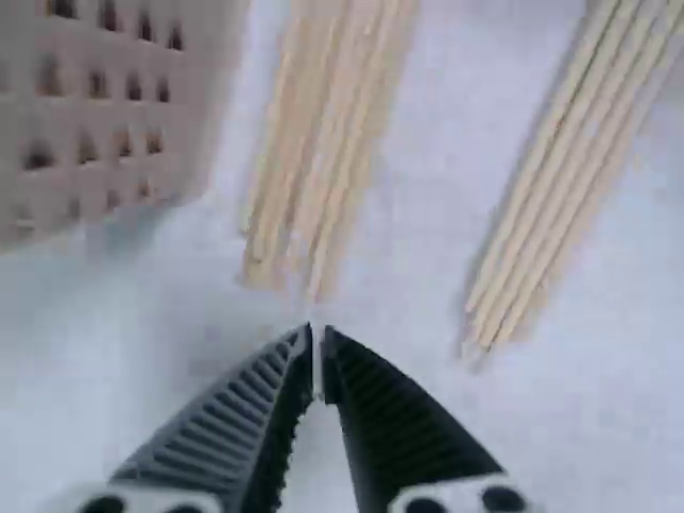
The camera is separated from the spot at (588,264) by 168 mm.
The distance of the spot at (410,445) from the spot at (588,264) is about 111 mm.
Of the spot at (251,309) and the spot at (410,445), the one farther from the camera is the spot at (251,309).
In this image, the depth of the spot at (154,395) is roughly 219 mm.
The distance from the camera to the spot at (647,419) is 177 mm.
